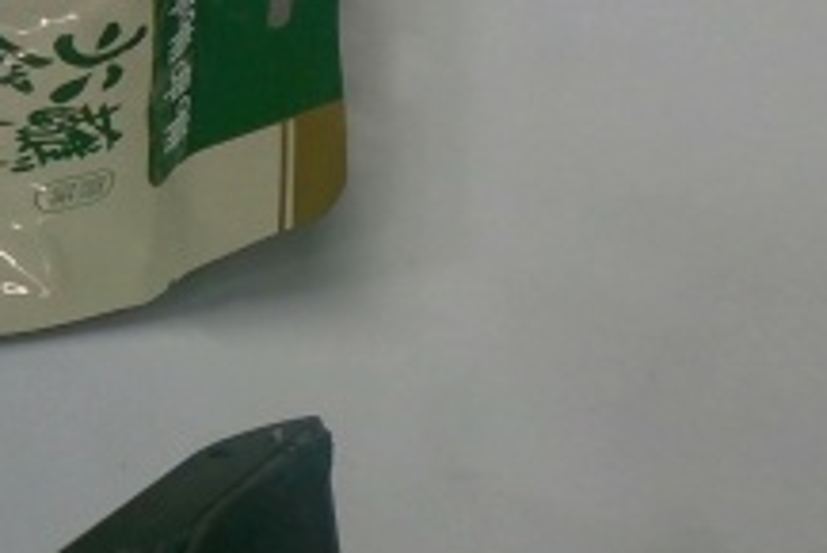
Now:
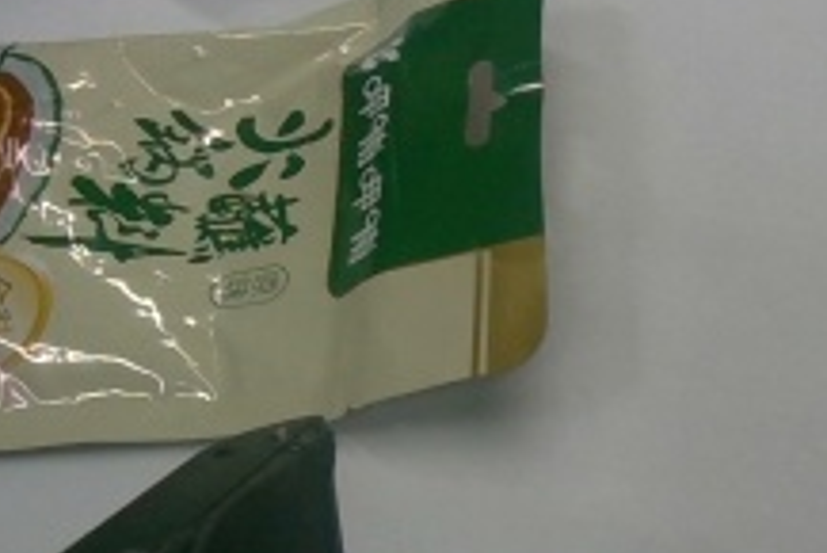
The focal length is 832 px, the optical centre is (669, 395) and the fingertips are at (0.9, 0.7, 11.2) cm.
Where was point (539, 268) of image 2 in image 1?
[339, 128]
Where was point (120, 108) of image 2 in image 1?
out of view
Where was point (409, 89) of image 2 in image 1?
out of view
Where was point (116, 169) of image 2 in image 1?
out of view
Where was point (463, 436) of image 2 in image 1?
[288, 304]
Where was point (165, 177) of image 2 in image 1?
out of view
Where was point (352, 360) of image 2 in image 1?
[171, 239]
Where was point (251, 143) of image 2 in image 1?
[70, 59]
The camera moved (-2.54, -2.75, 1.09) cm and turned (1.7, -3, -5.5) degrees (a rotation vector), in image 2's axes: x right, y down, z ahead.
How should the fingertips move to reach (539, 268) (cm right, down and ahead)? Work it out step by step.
In image 1: (339, 128)
Lens distortion: small
With the camera's turn undone = (339, 128) rotated by (-1.7, 3, 5.5) degrees = (416, 132)
Disparity in y = 132 - 268 = -136 px
Pixels from centre = 132 - 395 = -263 px
Depth = (focal length · move down - pixels from centre · move ahead) / disparity = (832 · (-2.75) - (-263) · 1.09) / (-136) = (-2288 - (-286.67)) / (-136) = -2001.33 / (-136) = 14.7 cm
Right of the camera = (x - centre x) · depth / focal length = (539 - 669) · 14.7 / 832 = -2.3 cm
Down from the camera = (y - centre y) · depth / focal length = (268 - 395) · 14.7 / 832 = -2.2 cm
From the fingertips = (right, down, depth) - fingertips = (-2.3, -2.2, 14.7) - (0.9, 0.7, 11.2) = (-3.2, -2.9, 3.5) cm
Would closing now pinch that exact spot? no
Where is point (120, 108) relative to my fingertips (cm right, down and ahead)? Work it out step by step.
In image 1: out of view, so can't triangulate
Estimated depth ≈ 19.1 cm
Right of the camera ≈ -12.8 cm
Down from the camera ≈ -6.7 cm
From the fingertips = (right, down, depth) - fingertips = (-12.8, -6.7, 19.1) - (0.9, 0.7, 11.2) = (-13.7, -7.4, 7.9) cm
Would closing now pinch that exact spot? no
